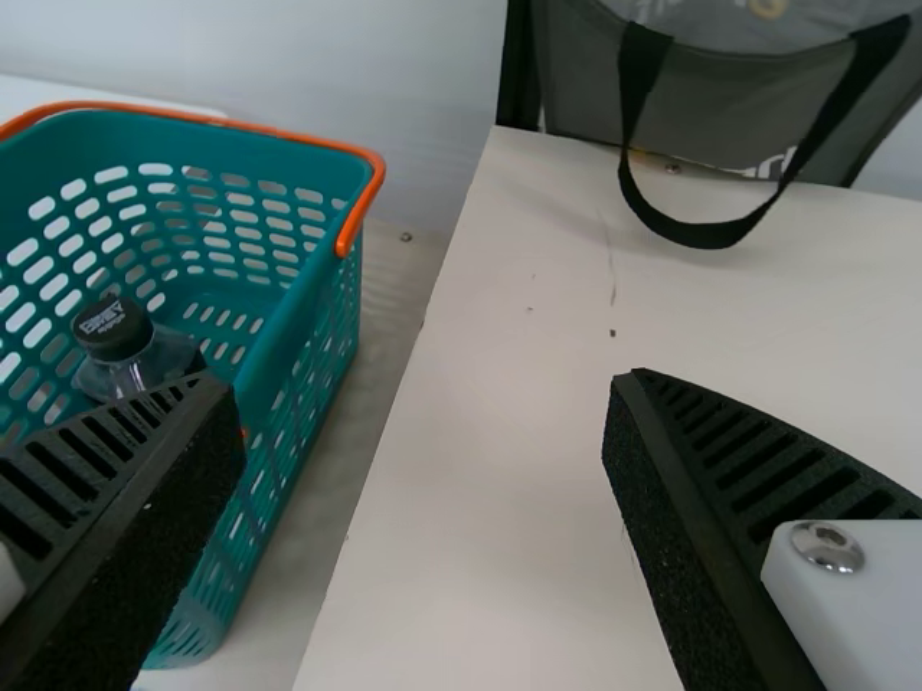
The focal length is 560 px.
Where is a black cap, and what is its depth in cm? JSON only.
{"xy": [113, 327], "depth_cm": 33.5}
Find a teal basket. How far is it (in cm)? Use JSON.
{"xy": [222, 223], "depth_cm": 50.8}
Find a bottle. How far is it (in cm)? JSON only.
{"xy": [136, 353], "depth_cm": 34.5}
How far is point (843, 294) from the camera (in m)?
0.42
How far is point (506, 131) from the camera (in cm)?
52.5
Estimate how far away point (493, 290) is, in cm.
40.3
